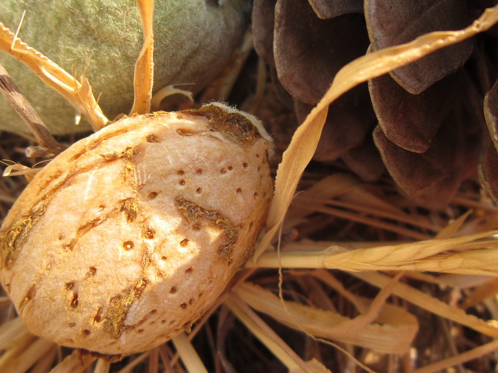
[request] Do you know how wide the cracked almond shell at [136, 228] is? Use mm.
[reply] I'd say 22 millimeters.
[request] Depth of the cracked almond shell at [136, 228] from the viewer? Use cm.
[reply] Estimated at 6.1 centimeters.
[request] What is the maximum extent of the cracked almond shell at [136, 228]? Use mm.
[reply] Somewhere around 31 millimeters.
